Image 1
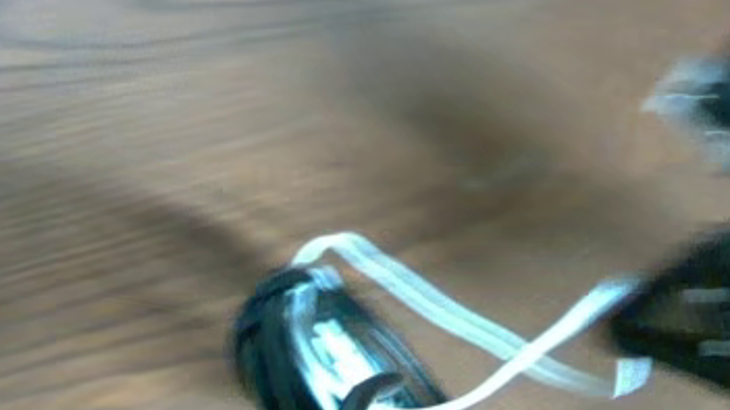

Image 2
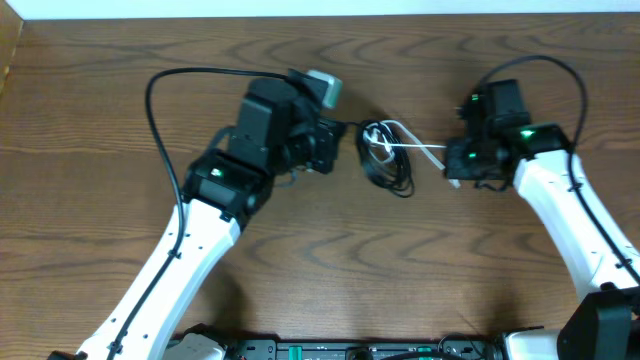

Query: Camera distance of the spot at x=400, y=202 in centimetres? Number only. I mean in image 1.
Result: 45.4
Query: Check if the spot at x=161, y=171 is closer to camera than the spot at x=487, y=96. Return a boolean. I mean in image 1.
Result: True
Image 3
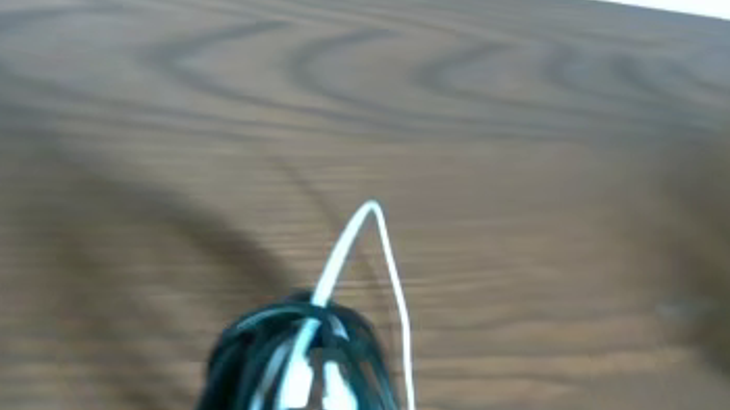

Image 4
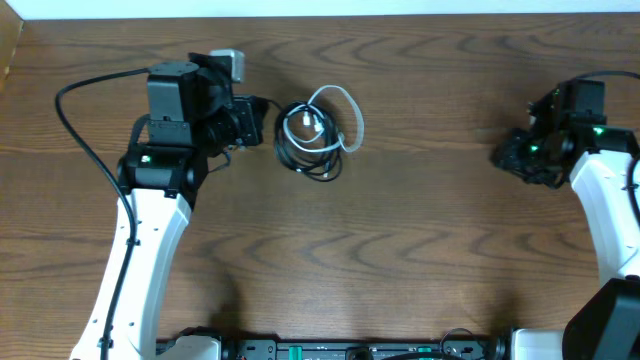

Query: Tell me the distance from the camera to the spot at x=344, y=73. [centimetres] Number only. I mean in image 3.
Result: 48.4
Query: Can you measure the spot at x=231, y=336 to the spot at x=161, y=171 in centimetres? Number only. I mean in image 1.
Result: 10.8
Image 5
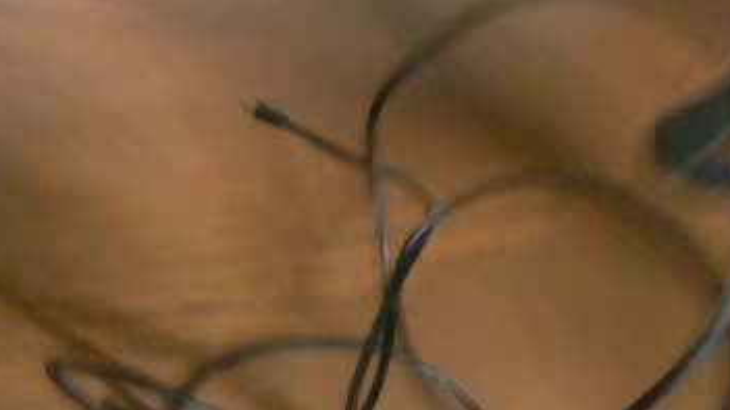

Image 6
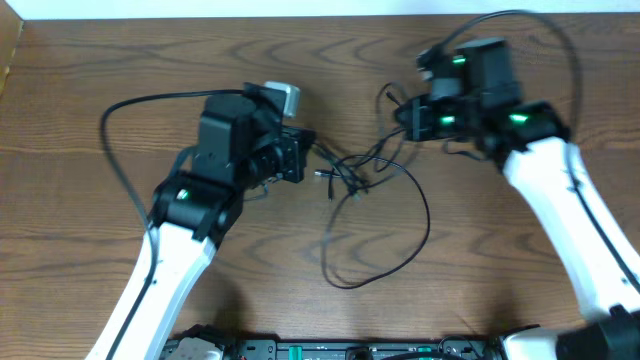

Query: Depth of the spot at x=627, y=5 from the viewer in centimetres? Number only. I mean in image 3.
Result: 68.9
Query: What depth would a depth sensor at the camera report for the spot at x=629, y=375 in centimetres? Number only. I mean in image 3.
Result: 47.6
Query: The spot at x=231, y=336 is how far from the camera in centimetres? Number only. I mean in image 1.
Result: 36.4
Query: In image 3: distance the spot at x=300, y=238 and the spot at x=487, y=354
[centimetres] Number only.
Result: 14.1
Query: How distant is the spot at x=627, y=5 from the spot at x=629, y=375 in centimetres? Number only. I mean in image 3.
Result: 38.4
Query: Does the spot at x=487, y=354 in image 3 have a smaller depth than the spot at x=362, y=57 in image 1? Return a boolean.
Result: True
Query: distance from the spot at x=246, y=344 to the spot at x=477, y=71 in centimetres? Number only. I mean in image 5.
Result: 29.9
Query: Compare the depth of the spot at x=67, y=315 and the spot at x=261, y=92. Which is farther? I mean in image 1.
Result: spot at x=261, y=92
